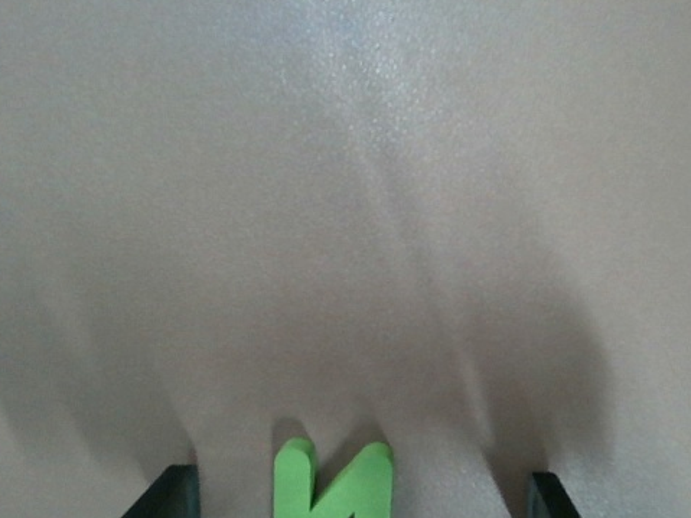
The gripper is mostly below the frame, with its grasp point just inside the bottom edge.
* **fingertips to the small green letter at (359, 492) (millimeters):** 27
